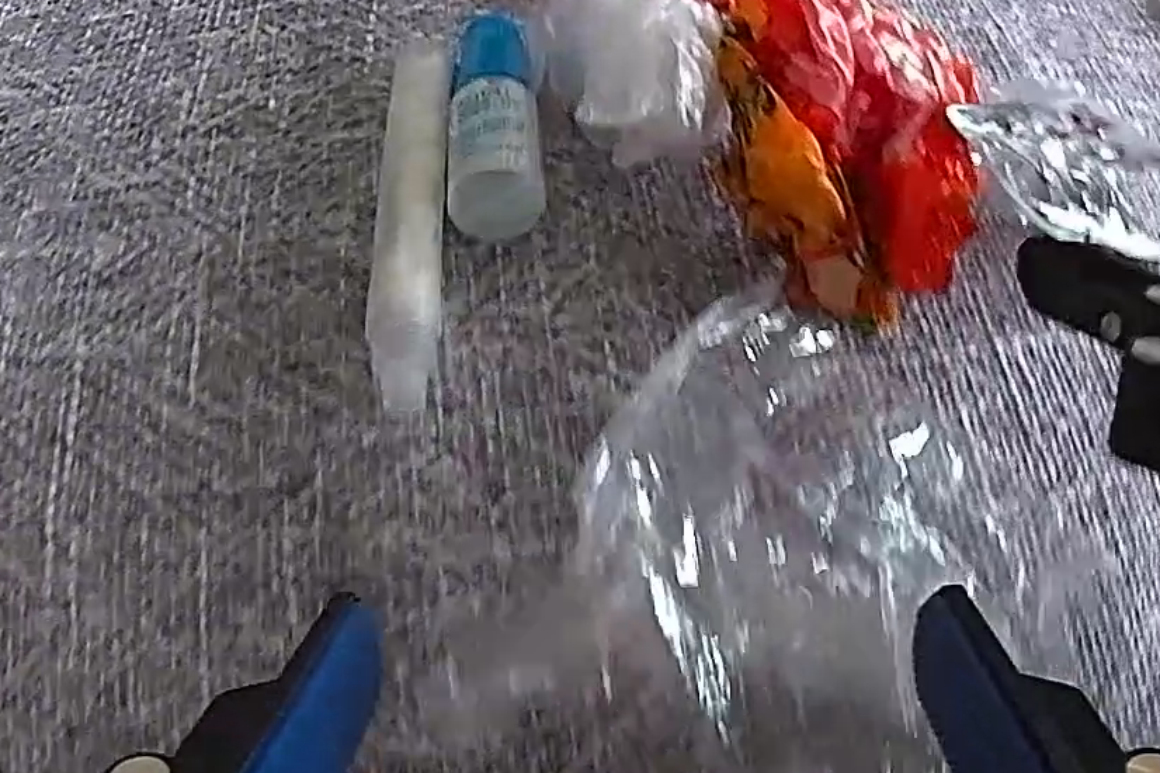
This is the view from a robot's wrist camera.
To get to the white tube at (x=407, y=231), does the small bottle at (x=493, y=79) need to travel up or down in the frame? down
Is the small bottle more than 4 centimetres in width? no
